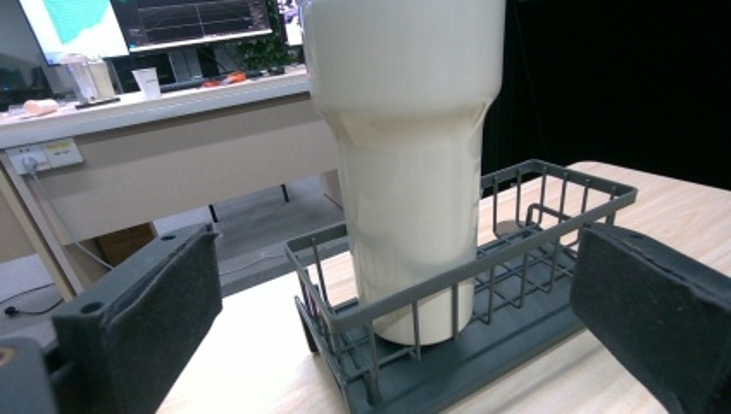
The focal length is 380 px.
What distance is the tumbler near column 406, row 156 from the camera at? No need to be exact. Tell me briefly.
Maybe 18 cm.
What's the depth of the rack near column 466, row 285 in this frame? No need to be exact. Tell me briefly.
About 22 cm.
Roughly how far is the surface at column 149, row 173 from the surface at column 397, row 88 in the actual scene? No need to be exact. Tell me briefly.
Approximately 136 cm.
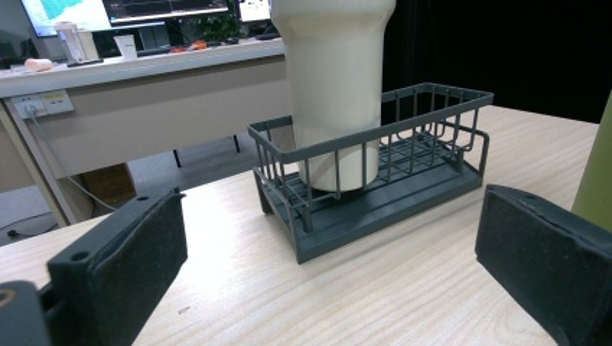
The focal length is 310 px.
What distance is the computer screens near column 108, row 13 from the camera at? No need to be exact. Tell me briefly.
Maybe 148 cm.
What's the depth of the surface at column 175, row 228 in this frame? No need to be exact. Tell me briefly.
About 9 cm.
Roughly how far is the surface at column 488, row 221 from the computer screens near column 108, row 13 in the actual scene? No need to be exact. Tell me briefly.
Approximately 187 cm.
